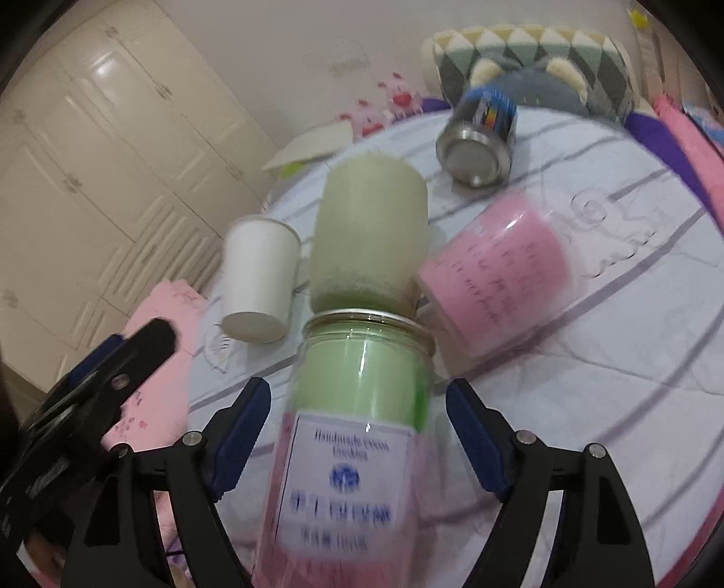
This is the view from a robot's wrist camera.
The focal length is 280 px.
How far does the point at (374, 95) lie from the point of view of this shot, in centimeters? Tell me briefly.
109.2 cm, roughly.
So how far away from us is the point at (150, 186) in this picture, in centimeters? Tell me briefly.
Somewhere near 125.7 cm.
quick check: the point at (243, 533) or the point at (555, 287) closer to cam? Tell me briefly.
Going with the point at (555, 287).
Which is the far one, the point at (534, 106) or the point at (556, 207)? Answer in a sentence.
I think the point at (534, 106).
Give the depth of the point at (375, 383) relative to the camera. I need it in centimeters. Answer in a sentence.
The camera is 10.2 cm from the point at (375, 383).
